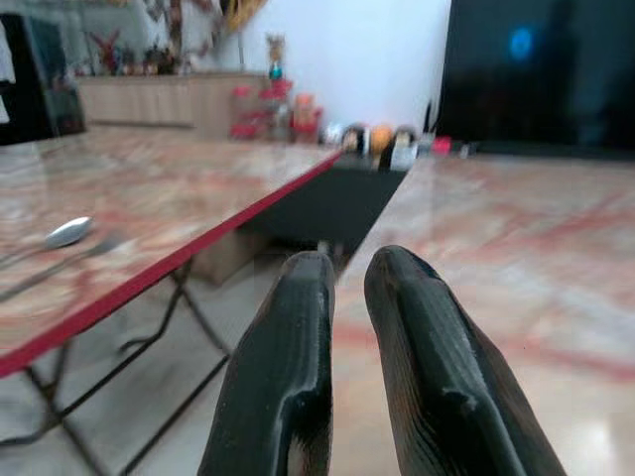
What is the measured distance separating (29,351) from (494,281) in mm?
436

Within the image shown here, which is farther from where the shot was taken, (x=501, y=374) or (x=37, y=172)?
(x=37, y=172)

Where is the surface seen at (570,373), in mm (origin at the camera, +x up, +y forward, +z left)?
(-93, 279, -173)

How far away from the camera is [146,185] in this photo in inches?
33.69

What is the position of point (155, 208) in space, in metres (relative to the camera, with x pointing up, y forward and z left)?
(0.051, 0.683, 0.280)

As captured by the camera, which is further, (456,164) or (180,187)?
(456,164)

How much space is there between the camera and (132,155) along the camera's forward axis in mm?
1231

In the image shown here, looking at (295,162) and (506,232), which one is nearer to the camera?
(506,232)

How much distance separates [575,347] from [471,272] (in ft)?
0.431

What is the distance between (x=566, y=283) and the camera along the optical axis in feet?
1.304

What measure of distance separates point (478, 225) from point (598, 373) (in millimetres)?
300

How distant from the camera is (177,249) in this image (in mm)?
516

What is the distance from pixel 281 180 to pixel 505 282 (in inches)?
21.98

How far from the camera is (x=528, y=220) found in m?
0.569

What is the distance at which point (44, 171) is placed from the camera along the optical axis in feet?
3.321

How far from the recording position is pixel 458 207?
0.636 m

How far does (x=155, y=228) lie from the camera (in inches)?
23.00

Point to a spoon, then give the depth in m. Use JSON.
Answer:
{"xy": [67, 231], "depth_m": 0.544}
